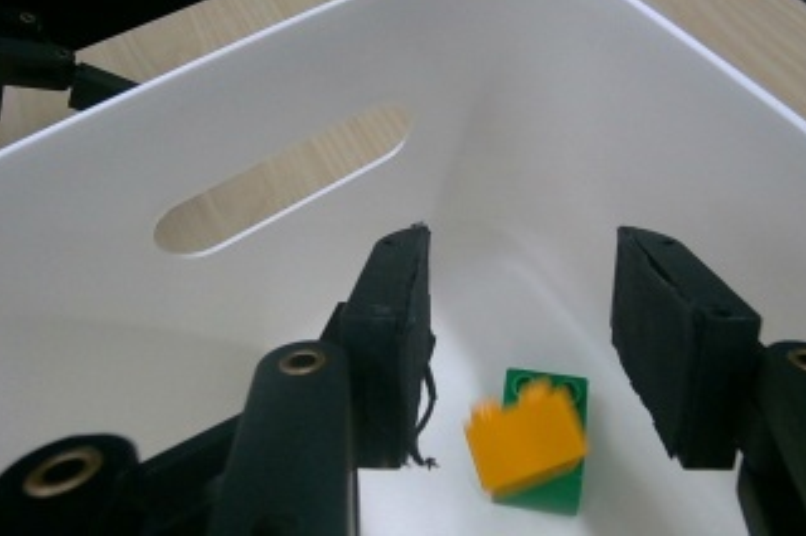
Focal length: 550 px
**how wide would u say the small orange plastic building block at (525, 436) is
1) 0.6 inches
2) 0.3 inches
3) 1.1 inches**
3

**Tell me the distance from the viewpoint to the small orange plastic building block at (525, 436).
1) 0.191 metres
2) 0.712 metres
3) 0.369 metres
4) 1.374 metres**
1

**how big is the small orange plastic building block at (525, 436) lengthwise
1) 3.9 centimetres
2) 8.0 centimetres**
1

